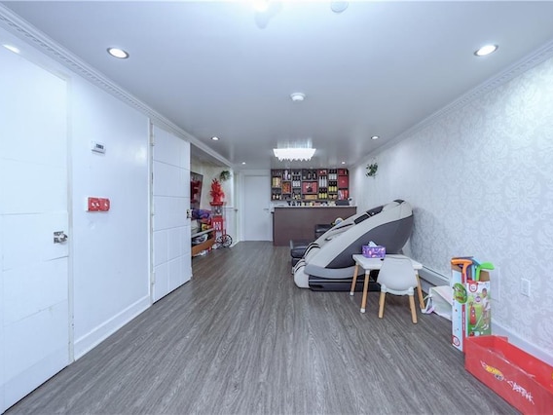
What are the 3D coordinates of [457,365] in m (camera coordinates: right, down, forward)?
(1.36, 1.19, 1.80)

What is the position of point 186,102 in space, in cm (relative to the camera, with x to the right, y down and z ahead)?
(-101, -118, 271)

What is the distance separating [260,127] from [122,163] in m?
1.88

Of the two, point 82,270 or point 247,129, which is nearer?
point 82,270

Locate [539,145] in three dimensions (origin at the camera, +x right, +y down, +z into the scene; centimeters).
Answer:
(200, -47, 182)

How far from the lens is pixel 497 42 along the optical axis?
1.71 metres

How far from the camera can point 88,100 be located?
6.86 feet

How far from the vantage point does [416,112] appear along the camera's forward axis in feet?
10.1

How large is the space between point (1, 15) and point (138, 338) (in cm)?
250

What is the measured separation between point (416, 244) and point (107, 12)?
14.0 ft

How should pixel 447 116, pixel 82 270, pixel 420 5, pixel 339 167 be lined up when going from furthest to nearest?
pixel 339 167 → pixel 447 116 → pixel 82 270 → pixel 420 5

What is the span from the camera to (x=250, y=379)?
5.50 ft

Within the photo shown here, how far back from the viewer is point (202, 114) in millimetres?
3067

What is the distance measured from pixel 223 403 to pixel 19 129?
7.08 feet

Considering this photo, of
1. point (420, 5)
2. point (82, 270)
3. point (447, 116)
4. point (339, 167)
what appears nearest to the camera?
point (420, 5)

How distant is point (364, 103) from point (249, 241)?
20.3 ft

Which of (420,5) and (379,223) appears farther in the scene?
(379,223)

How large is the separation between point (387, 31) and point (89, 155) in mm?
2511

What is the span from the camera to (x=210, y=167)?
710 cm

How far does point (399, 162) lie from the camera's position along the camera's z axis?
4.25 m

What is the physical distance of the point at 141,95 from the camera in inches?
100

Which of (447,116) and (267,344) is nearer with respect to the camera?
(267,344)

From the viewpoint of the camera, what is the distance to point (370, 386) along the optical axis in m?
1.60
